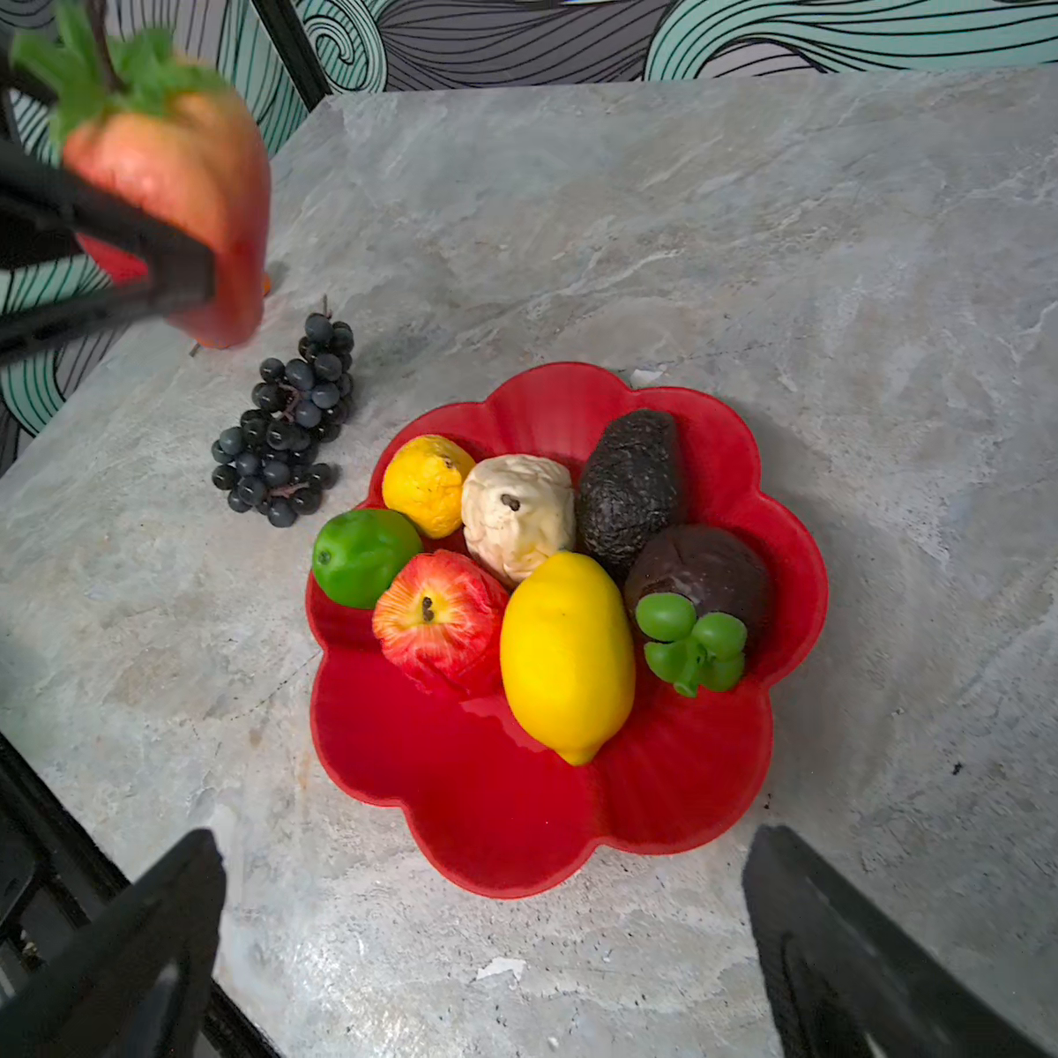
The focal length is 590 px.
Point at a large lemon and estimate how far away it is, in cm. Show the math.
Location: (567, 656)
Opposite edges: (501, 667), (633, 651)
Size in the image = √((633 - 501)² + (667 - 651)²) = 133 px
Actual size ≈ 6.0 cm
Distance from the camera = focal length × actual size / size in the image = 590 × 6.0 / 133 = 26.6 cm
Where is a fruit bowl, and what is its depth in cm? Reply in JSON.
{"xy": [480, 806], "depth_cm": 27.5}
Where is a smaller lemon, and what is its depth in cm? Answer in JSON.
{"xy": [426, 483], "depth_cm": 32.5}
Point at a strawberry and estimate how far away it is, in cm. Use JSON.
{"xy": [172, 165], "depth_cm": 13.9}
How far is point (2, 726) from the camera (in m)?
0.424
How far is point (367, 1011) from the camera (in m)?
0.272
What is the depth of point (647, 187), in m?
0.492
